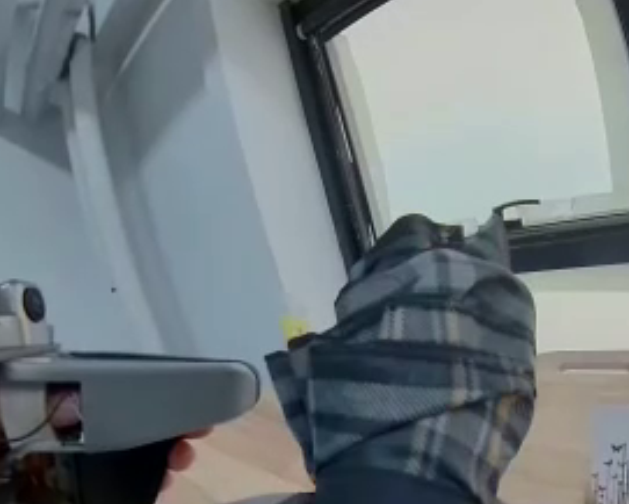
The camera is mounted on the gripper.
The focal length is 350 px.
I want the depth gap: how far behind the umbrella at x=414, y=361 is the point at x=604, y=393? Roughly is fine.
26 centimetres
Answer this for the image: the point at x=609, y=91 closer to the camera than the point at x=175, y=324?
Yes
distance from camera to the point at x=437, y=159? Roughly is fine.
91 centimetres
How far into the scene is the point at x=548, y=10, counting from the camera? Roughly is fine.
62 centimetres
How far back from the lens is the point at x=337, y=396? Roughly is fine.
9 centimetres
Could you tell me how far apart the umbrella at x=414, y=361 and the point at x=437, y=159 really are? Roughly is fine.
92 centimetres
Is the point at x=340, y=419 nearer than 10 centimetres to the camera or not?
Yes
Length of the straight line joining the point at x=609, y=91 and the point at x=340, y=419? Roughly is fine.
87 centimetres
